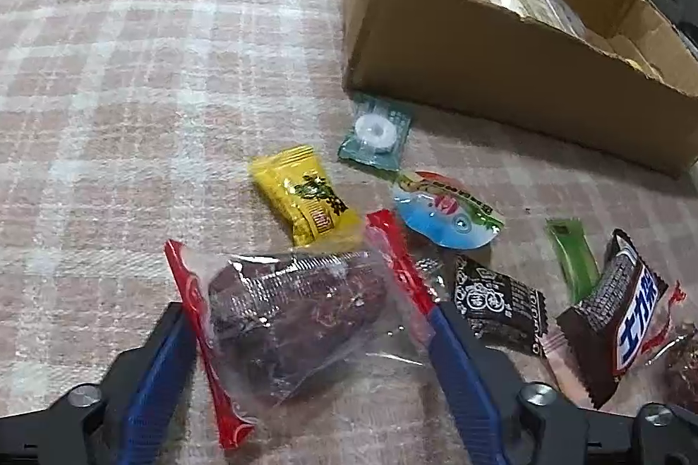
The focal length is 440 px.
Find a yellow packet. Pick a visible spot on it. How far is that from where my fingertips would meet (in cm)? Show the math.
Where the fingertips would meet: pixel (310, 310), depth ~ 13.1 cm
Yellow packet: pixel (291, 177), depth ~ 15.3 cm
Ahead = object depth - fingertip depth = 15.3 - 13.1 = 2.2 cm
Right of the fingertips ~ -0.7 cm
Down from the fingertips ~ -4.2 cm
Total distance = sqrt(ahead**2 + right**2 + down**2) = sqrt(2.2**2 + (-0.7)**2 + (-4.2)**2) = 4.8 cm
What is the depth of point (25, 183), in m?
0.139
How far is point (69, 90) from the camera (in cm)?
16.9
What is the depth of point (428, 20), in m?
0.160
